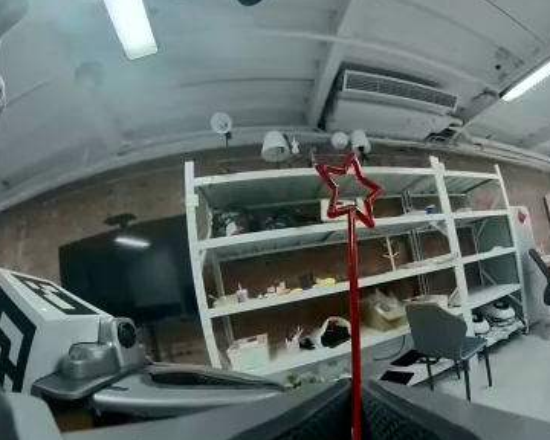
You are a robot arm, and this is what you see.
The spot at pixel [179, 158] — depth?
Answer: about 2.55 m
The spot at pixel [526, 177] — depth?
Answer: about 2.83 m
The spot at pixel [379, 92] — depth?
Answer: about 1.93 m
The spot at pixel [177, 310] — depth?
Answer: about 1.68 m
The spot at pixel [188, 339] — depth?
Answer: about 2.03 m
The spot at pixel [187, 260] — depth?
Answer: about 1.76 m
Depth of the spot at pixel [317, 77] from the viewer?
Answer: about 2.09 m
